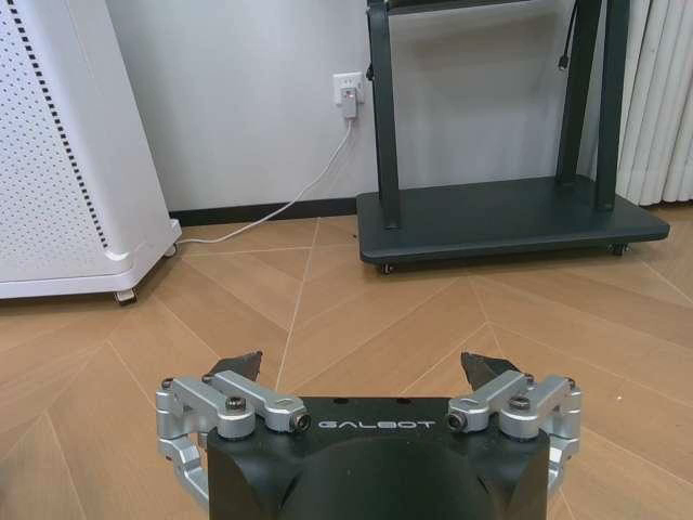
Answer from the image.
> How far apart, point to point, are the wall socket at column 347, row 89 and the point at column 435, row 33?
Approx. 0.283 metres.
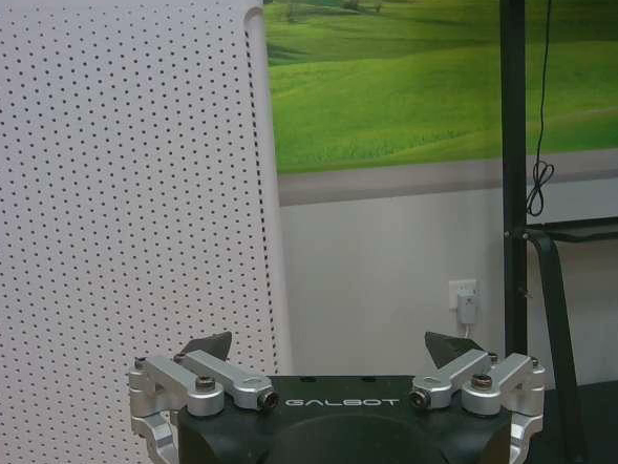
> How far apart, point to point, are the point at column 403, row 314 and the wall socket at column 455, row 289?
Approx. 0.167 metres.
